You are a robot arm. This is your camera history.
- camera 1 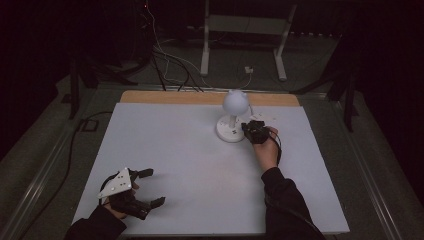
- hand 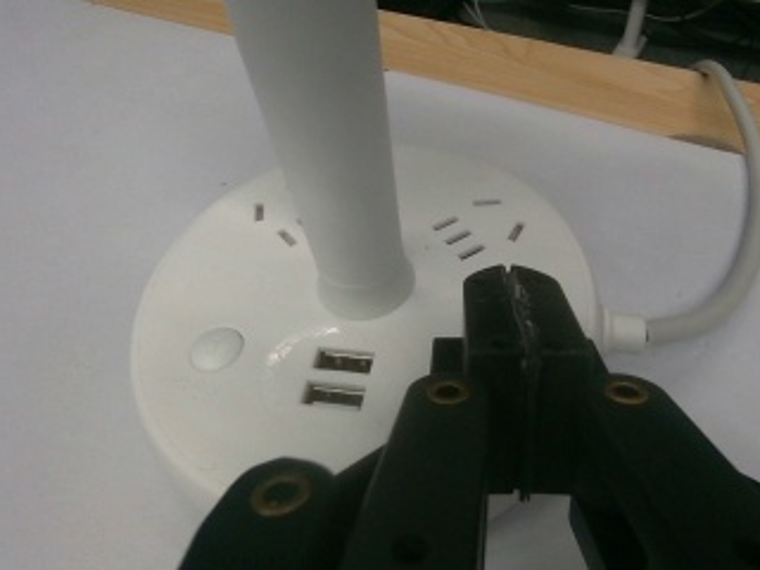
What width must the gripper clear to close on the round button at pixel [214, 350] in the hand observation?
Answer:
roughly 0.011 m
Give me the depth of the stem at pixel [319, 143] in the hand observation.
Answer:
roughly 0.088 m
